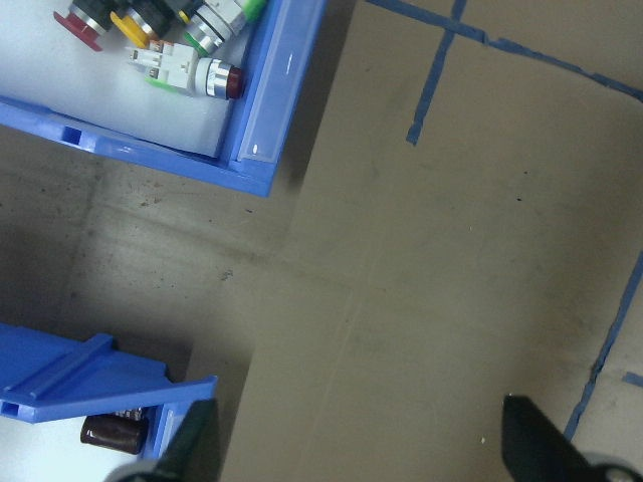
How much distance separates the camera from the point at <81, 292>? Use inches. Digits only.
15.9

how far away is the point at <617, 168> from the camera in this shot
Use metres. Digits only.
0.396

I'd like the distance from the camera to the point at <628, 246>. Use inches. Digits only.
16.0

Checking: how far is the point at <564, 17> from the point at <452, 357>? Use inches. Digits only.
11.9

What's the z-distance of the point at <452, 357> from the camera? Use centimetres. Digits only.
41.8

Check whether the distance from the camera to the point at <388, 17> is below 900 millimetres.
yes

